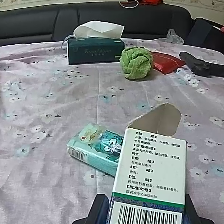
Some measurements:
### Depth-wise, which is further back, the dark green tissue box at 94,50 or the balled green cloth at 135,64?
The dark green tissue box

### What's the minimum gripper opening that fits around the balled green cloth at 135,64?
Approximately 6.8 cm

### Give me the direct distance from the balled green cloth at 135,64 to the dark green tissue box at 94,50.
Approximately 14.1 cm

